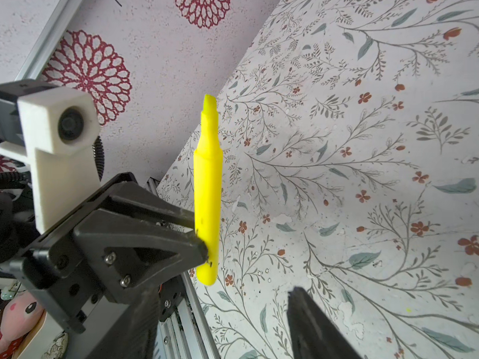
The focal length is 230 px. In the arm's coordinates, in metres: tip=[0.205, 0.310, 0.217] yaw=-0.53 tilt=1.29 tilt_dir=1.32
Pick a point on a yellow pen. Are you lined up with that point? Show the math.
Yellow pen: pixel (208, 154)
Going straight down, the gripper lands at: (375, 340)
Offset right in the image ≈ 0.015 m, after correcting for the viewing angle (in raw pixels, the point is left of the landing spot)
Offset up in the image ≈ 0.053 m
Image right, in the arm's axes = (cos(yaw), sin(yaw)) = (cos(-0.53), sin(-0.53)) = (0.863, -0.506)
Image up, in the arm's axes = (-sin(yaw), cos(yaw)) = (0.506, 0.863)
Move = offset right · image right + offset up · image up = 0.015 · (0.863, -0.506) + 0.053 · (0.506, 0.863) = (0.040, 0.038) m
Goal = tip + move = (0.205, 0.310) + (0.040, 0.038) = (0.245, 0.348) m
Length of the move = √(0.040² + 0.038²) = 0.055 m
Lined up (within 0.02 m)? 0.055 ≥ 0.02, so no
